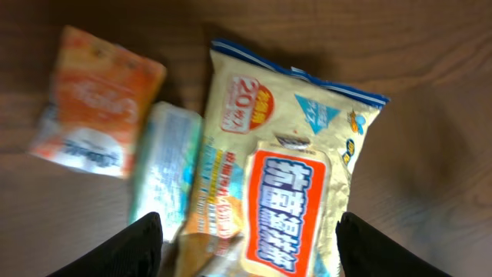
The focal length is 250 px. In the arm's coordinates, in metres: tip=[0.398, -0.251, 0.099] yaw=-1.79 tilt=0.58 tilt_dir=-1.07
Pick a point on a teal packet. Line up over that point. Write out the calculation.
Teal packet: pixel (166, 161)
Going straight down, the gripper lands at: (194, 180)
Error right in the picture ≈ -0.018 m
Error up in the picture ≈ 0.013 m
Picture right, in the arm's axes = (cos(yaw), sin(yaw)) = (cos(-1.79), sin(-1.79)) = (-0.217, -0.976)
Picture up, in the arm's axes = (-sin(yaw), cos(yaw)) = (0.976, -0.217)
Move = error right · picture right + error up · picture up = -0.018 · (-0.217, -0.976) + 0.013 · (0.976, -0.217) = (0.017, 0.015) m
New position = tip + move = (0.398, -0.251) + (0.017, 0.015) = (0.415, -0.236) m
Distance to move = √(0.017² + 0.015²) = 0.023 m
Lined up before the move (within 0.02 m)? 0.023 ≥ 0.02, so no
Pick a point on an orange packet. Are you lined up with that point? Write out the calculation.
Orange packet: pixel (106, 81)
Going straight down, the gripper lands at: (194, 180)
Error right in the picture ≈ -0.049 m
Error up in the picture ≈ 0.061 m
Picture right, in the arm's axes = (cos(yaw), sin(yaw)) = (cos(-1.79), sin(-1.79)) = (-0.217, -0.976)
Picture up, in the arm's axes = (-sin(yaw), cos(yaw)) = (0.976, -0.217)
Move = error right · picture right + error up · picture up = -0.049 · (-0.217, -0.976) + 0.061 · (0.976, -0.217) = (0.070, 0.035) m
New position = tip + move = (0.398, -0.251) + (0.070, 0.035) = (0.468, -0.216) m
Distance to move = √(0.070² + 0.035²) = 0.078 m
Lined up (within 0.02 m)? 0.078 ≥ 0.02, so no
